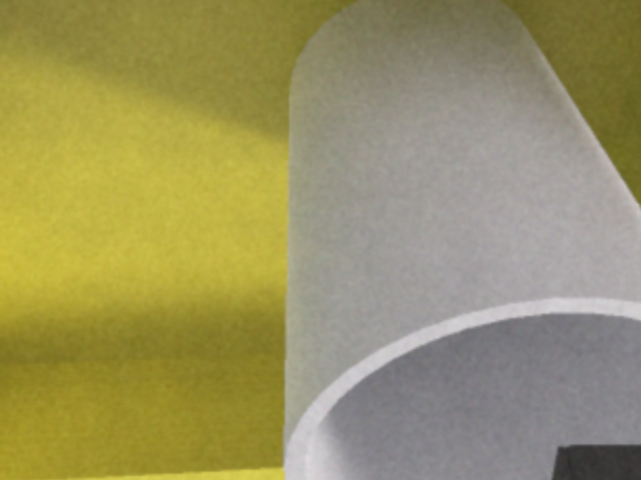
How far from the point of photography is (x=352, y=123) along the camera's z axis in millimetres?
207

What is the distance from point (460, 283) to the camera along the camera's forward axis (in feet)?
0.562

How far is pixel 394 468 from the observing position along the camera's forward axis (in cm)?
21.9

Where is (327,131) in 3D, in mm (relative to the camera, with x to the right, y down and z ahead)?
(1, -18, 212)

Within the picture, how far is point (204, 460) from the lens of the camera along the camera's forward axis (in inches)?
11.13

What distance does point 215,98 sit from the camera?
24.4 cm

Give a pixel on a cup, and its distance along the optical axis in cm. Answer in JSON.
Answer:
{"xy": [454, 237], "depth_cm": 17.8}

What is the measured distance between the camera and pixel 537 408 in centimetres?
22.7

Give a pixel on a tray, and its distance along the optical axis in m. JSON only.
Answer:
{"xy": [159, 113], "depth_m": 0.245}

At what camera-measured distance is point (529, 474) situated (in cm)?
22.2

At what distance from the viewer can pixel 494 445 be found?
0.226 meters
